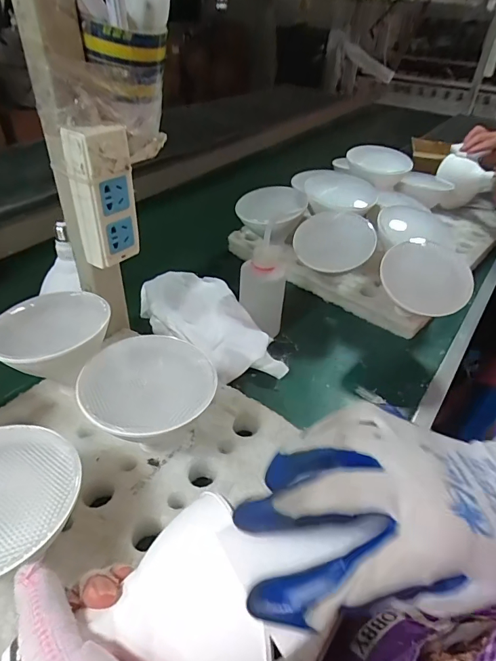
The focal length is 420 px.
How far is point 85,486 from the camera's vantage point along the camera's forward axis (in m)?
0.375

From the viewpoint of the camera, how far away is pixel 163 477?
0.387 meters

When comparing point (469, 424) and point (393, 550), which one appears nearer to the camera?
point (393, 550)

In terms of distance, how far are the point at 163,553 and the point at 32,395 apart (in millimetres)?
291

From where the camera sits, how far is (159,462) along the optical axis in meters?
0.398

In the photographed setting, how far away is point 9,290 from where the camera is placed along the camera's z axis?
0.861 meters

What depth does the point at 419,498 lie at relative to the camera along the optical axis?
0.187m

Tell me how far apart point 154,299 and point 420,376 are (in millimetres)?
381

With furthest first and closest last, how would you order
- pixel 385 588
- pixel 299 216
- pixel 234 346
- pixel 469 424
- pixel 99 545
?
pixel 469 424 > pixel 299 216 > pixel 234 346 > pixel 99 545 > pixel 385 588

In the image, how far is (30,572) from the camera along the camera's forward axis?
22.5 cm

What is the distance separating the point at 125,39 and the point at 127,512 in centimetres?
40.5

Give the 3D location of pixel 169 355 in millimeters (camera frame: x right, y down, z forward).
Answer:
(-75, 24, 402)

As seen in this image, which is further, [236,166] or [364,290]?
[236,166]

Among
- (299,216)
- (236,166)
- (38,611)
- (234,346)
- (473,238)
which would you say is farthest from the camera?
(236,166)

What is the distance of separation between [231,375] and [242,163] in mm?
970

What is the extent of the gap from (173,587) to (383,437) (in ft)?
0.464

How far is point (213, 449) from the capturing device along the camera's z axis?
41.4 cm

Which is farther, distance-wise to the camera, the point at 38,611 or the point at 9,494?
the point at 9,494

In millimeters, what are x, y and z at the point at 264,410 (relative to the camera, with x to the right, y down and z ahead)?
(18, 87, 454)

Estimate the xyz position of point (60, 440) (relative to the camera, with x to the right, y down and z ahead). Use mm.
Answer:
(-140, 82, 313)

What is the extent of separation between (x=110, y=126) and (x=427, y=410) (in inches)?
18.43

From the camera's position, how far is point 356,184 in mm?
739

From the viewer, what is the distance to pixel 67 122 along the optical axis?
1.228 ft
